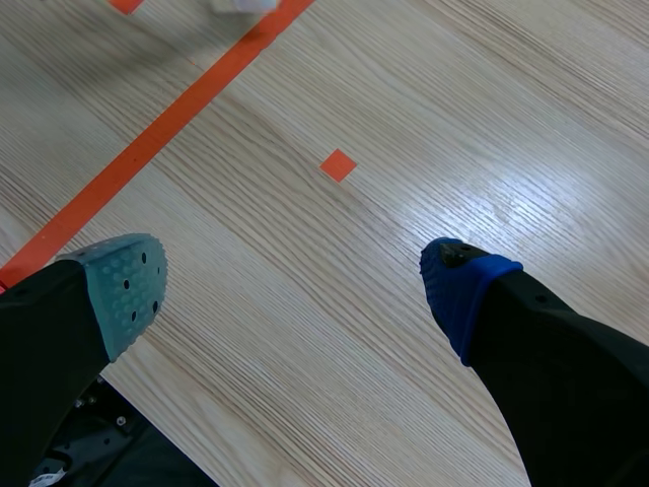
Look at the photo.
Query: What distance separates the surface at (359, 94) from the camera?
A: 0.19 m B: 0.31 m
Result: B
Query: What distance separates the surface at (196, 217) from the camera?
A: 0.63 m B: 0.28 m C: 0.42 m
Result: B
Query: What distance separates the surface at (80, 33) from the camera?
A: 0.07 m B: 0.15 m C: 0.31 m
Result: C
